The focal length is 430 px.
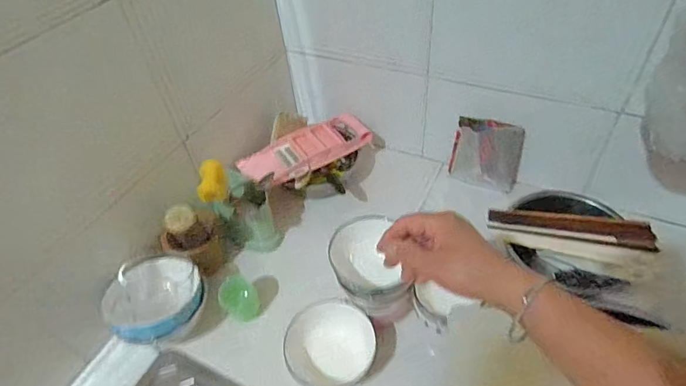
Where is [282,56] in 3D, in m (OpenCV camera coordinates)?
(-0.129, -0.292, 0.912)

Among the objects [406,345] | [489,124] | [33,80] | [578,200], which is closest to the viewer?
[33,80]

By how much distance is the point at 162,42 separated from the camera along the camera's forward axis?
0.644 metres

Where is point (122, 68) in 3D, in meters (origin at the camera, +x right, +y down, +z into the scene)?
(-0.313, -0.177, 0.608)

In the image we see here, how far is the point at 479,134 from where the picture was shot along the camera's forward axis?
0.813 metres

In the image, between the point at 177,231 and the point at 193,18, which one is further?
the point at 193,18

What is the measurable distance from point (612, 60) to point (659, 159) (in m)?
0.183

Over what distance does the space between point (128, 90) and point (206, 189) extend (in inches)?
7.11

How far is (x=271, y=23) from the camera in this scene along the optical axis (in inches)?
33.84

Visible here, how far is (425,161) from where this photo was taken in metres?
0.960

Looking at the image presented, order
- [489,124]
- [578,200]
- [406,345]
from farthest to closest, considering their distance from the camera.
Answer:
[489,124] → [578,200] → [406,345]

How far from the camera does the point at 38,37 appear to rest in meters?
0.520

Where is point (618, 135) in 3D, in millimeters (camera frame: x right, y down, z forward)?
(463, -97, 719)

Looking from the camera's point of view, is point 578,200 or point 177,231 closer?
point 177,231

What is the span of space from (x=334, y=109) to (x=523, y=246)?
1.643ft

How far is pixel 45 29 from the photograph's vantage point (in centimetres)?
52.1

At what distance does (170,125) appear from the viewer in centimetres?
69.7

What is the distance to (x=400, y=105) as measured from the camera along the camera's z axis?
0.918 meters

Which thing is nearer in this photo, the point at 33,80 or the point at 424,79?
the point at 33,80

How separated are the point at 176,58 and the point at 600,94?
27.24 inches

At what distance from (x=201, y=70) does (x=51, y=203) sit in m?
0.307

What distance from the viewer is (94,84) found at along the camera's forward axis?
58.8 cm

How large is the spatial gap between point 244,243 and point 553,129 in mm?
613
